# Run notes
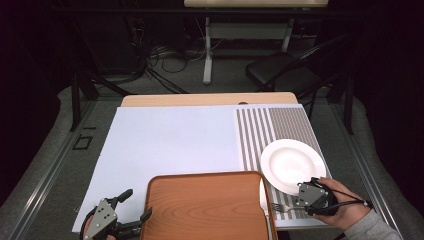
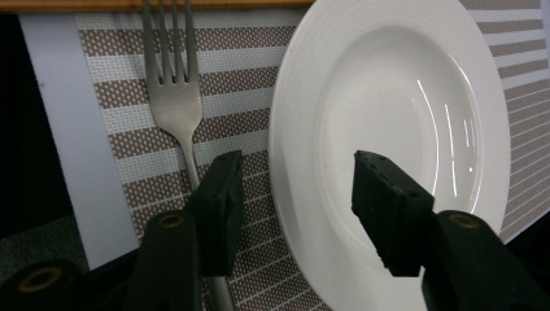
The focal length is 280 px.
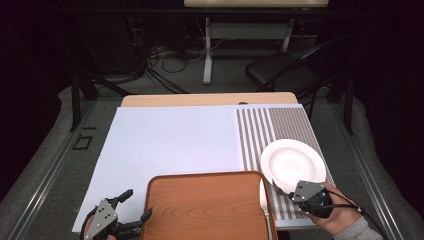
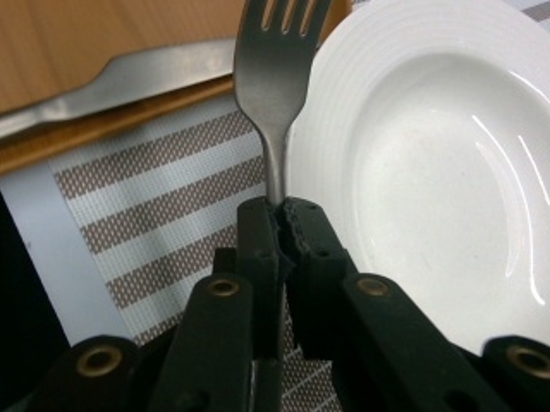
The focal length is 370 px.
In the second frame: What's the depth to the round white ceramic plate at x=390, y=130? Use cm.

19.4 cm

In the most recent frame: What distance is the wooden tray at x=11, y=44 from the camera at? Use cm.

13.0 cm

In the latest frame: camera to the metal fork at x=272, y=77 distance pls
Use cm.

9.8 cm

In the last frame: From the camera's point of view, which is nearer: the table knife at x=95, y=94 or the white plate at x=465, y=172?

The table knife

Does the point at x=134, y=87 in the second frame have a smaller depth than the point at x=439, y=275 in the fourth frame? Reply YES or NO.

YES

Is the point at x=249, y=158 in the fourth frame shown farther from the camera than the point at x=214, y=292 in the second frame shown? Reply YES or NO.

YES

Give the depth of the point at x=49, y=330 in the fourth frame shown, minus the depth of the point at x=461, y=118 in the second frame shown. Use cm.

-7.8 cm

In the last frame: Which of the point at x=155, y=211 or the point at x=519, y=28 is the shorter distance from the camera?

The point at x=155, y=211

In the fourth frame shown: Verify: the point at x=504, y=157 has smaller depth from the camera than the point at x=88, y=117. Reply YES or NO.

NO

